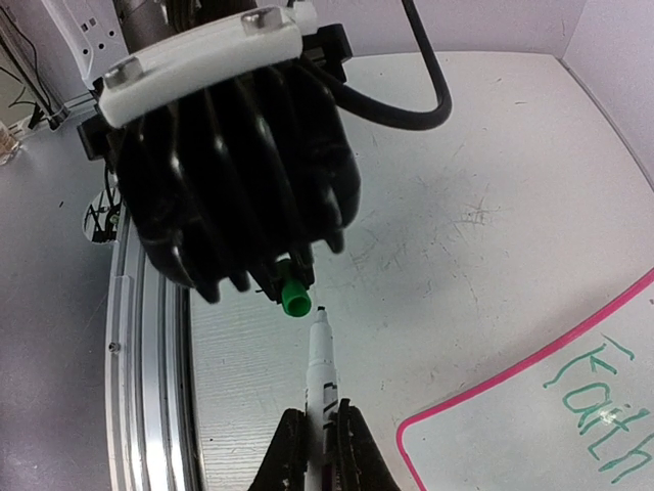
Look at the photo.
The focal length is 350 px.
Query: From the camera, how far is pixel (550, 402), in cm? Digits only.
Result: 16.9
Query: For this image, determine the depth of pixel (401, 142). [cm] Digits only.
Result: 44.3
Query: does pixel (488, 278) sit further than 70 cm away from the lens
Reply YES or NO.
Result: NO
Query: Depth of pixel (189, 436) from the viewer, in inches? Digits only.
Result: 11.6
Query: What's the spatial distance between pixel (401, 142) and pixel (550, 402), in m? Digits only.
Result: 0.361
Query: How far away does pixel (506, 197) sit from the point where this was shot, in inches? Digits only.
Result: 15.6
